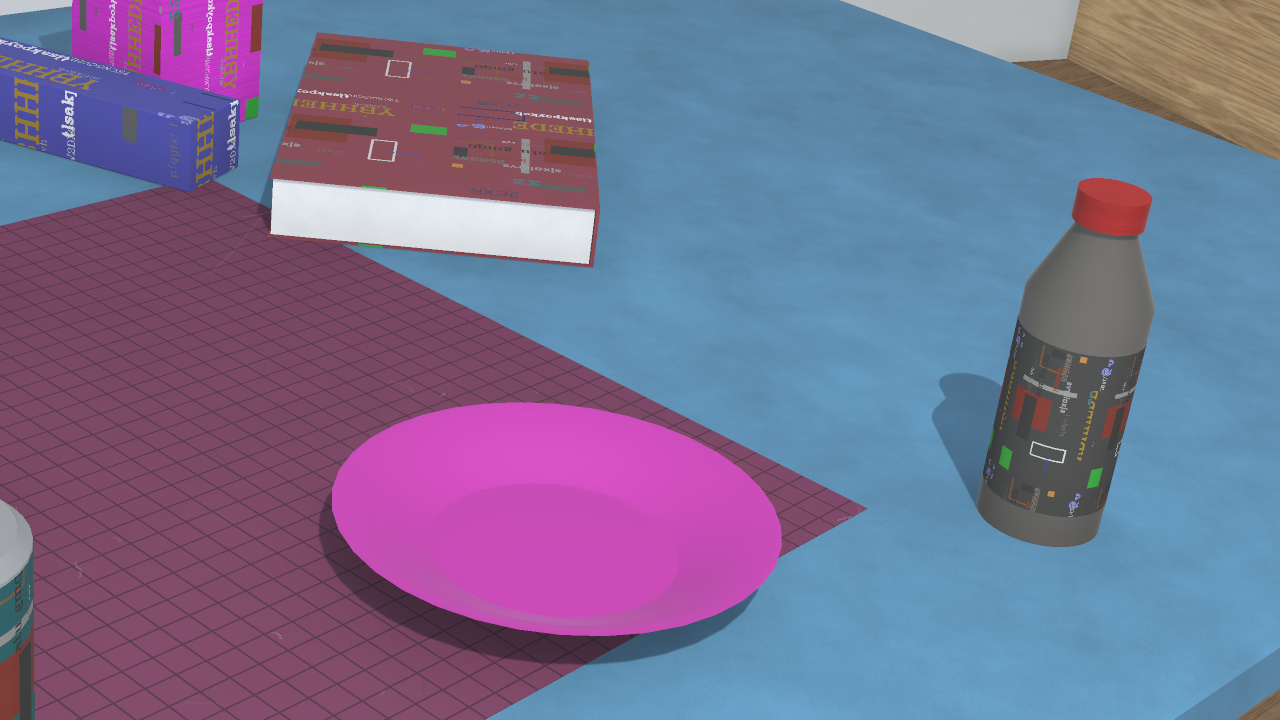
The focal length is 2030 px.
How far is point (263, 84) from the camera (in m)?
1.26
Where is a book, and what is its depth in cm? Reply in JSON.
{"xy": [440, 152], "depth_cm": 109.7}
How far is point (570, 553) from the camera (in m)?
0.80
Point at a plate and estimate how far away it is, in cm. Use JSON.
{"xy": [556, 519], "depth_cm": 82.2}
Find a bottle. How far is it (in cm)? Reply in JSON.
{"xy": [1071, 373], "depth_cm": 82.5}
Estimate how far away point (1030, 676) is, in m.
0.77
